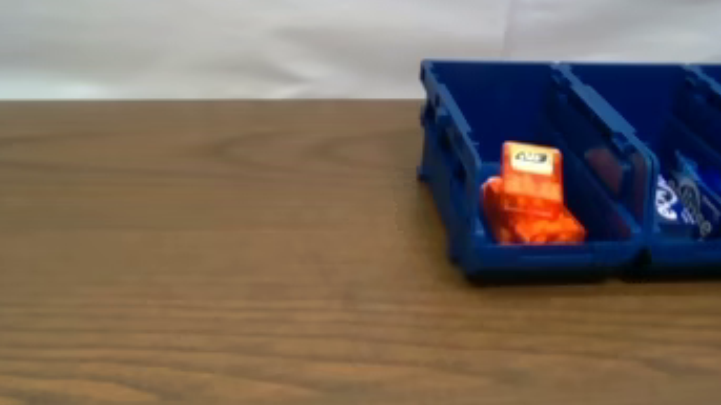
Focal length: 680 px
<question>Which is more close to camera, the point at (600,196) or the point at (17,9)?</question>
<answer>the point at (600,196)</answer>
<question>Give the depth of the point at (175,108) relative to the camera.</question>
<answer>about 0.586 m</answer>
<question>How far from the camera would you say the point at (289,118) is?</question>
<answer>about 0.578 m</answer>
<question>Of the point at (26,294) and the point at (255,61), is the latter farther from the camera?</question>
<answer>yes</answer>
<question>how far away is the point at (146,219) from the camera in this shot</question>
<answer>about 0.436 m</answer>
<question>How far would I have to move to get from the point at (255,61) to the point at (17,9) in a straight line?</question>
<answer>about 0.199 m</answer>
<question>How much is the distance from the point at (26,294) to the point at (175,108)?</question>
<answer>about 0.259 m</answer>
